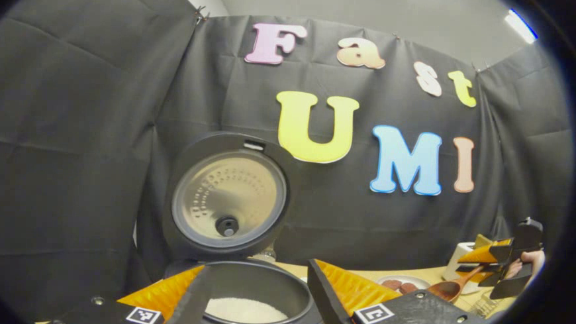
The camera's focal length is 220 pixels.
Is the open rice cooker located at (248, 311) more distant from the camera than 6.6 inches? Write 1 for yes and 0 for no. 1
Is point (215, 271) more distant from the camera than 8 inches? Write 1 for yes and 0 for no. 1
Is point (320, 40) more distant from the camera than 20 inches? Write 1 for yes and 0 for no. 1
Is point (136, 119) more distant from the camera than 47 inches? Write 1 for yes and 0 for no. 0
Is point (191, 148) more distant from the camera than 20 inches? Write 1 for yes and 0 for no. 0
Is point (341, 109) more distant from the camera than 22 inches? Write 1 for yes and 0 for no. 1
